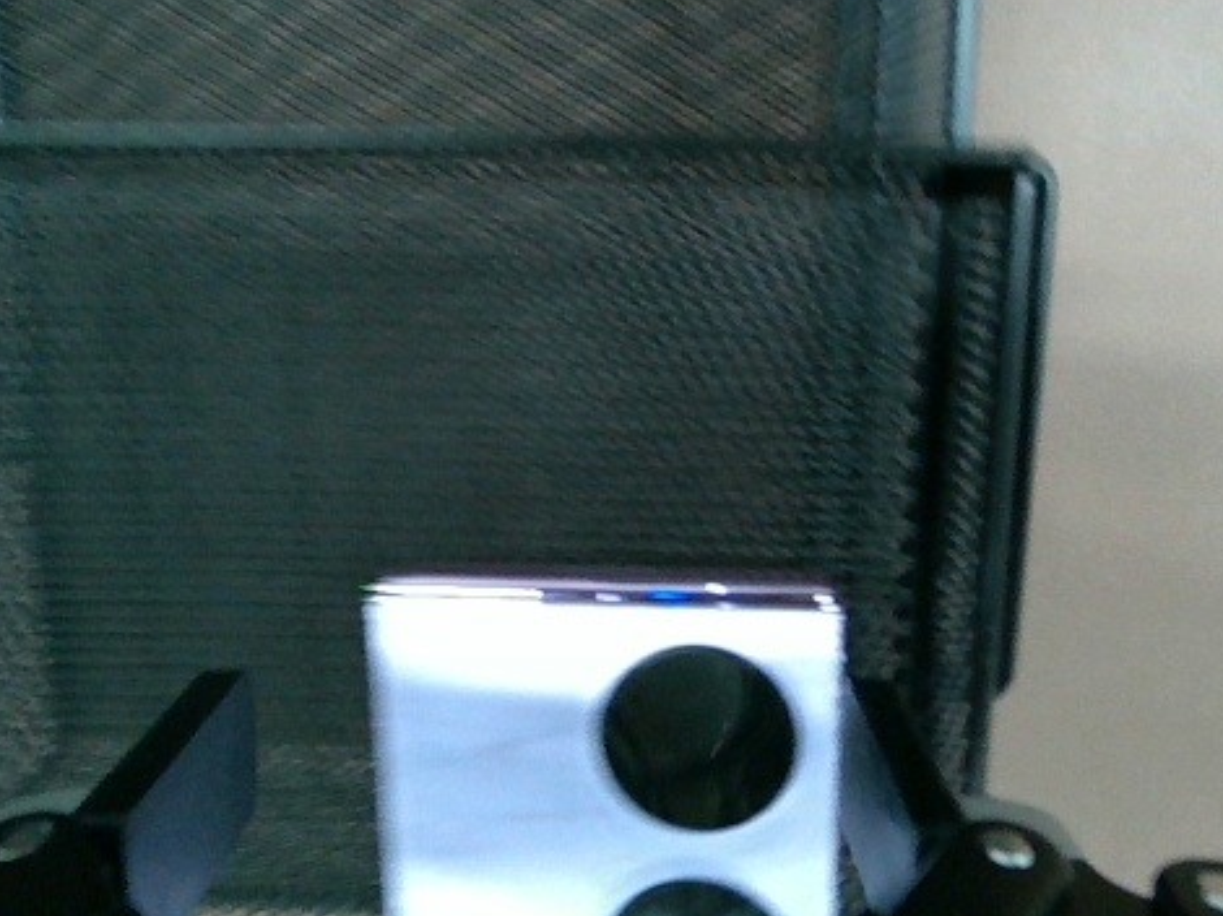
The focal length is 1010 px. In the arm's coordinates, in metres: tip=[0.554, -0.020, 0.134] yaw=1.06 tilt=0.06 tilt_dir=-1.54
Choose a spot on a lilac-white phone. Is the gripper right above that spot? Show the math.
Lilac-white phone: at (604, 763)
Where the gripper would land: (556, 703)
Gap right in the picture ≈ 0.008 m
Gap up in the picture ≈ -0.008 m
Picture right, in the arm's axes = (cos(yaw), sin(yaw)) = (cos(1.06), sin(1.06)) = (0.489, 0.872)
Picture up, in the arm's axes = (-sin(yaw), cos(yaw)) = (-0.872, 0.489)
Move = gap right × picture right + gap up × picture up = 0.008 × (0.489, 0.872) + (-0.008) × (-0.872, 0.489) = (0.011, 0.003) m
Goal = tip + move = (0.554, -0.020) + (0.011, 0.003) = (0.565, -0.017) m
Distance to move = √(0.011² + 0.003²) = 0.011 m
Lined up (within 0.02 m)? 0.011 < 0.02, so yes
